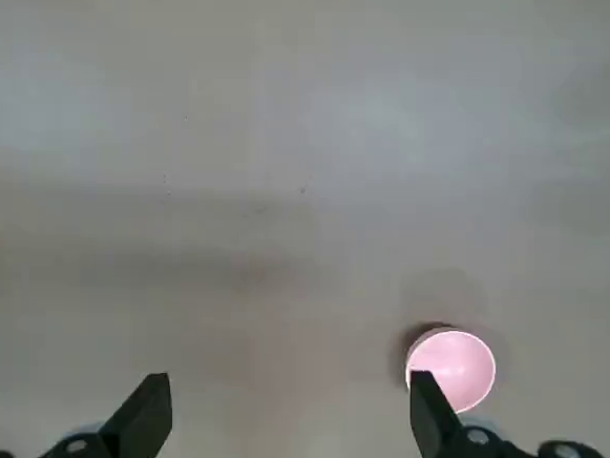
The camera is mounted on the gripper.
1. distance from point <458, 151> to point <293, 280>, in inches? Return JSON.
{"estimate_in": 11.2}
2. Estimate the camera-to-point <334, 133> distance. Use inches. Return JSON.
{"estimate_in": 21.1}
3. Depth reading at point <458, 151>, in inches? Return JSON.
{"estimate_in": 21.0}
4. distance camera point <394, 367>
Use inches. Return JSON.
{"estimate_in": 23.2}
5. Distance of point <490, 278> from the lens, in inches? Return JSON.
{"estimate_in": 22.1}
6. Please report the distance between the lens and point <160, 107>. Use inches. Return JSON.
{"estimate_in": 21.2}
